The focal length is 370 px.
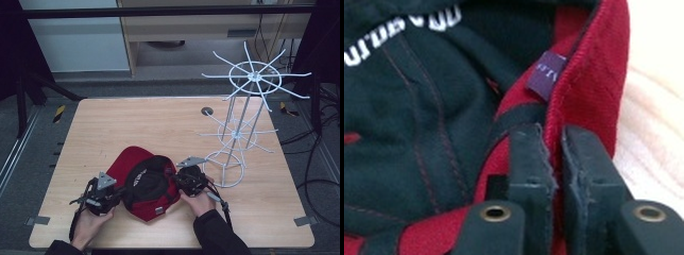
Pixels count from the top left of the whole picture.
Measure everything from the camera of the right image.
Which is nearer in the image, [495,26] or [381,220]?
[381,220]

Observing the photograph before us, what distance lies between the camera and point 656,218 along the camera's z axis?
0.07m

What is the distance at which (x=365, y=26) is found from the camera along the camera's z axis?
0.19 m

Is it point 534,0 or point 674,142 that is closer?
point 674,142

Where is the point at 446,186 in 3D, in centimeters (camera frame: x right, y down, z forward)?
(-2.4, 2.1, 12.9)

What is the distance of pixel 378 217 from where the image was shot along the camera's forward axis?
0.13 meters

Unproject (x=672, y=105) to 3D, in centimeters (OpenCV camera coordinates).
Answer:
(6.6, -0.9, 15.1)

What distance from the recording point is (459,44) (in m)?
0.17

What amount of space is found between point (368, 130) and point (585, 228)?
0.377 ft

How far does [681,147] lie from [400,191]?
0.351ft

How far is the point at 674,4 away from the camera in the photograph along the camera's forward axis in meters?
0.18

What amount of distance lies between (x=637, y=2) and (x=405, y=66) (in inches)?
4.57

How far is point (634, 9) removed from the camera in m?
0.18

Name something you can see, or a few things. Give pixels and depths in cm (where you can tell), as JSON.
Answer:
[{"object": "small purple tag", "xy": [548, 75]}, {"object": "cap", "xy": [414, 81], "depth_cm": 16.8}]

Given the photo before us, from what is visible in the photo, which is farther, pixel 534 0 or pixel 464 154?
pixel 534 0

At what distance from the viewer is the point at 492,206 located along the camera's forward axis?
0.231 ft

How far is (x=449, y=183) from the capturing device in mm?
130

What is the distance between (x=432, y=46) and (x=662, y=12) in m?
0.11
